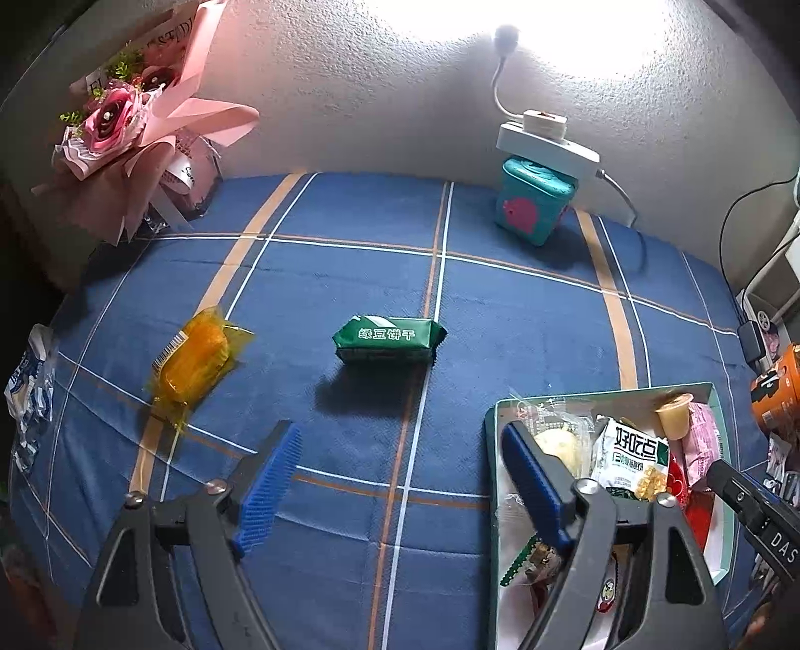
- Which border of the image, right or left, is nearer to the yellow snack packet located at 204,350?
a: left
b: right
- a
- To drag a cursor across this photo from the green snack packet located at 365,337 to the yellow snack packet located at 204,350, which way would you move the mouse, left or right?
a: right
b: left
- b
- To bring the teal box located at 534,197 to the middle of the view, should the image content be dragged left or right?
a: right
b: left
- b
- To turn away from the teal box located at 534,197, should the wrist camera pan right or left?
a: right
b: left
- b
